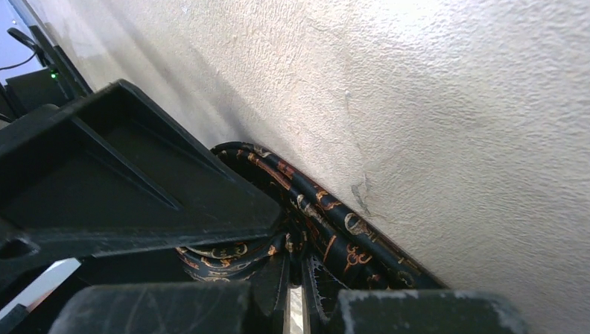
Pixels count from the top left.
- Give me the range from the camera to the point at (500, 271).
Options: 21.2cm | 7.8cm | 12.8cm | 35.1cm
- 7.8cm
- From this vantage point, how far off is the point at (548, 308)?
Options: 7.2cm | 10.9cm | 4.8cm | 16.3cm
- 7.2cm
- Work out how far the point at (151, 80) is from the point at (451, 87).
Options: 19.6cm | 11.2cm
- 19.6cm
- Which of these two is further from the camera: the point at (204, 62), the point at (451, 87)?
Options: the point at (451, 87) | the point at (204, 62)
- the point at (204, 62)
- how far between the point at (239, 265) and the point at (204, 62)
Options: 2.2cm | 4.4cm | 1.1cm | 8.9cm
- 8.9cm
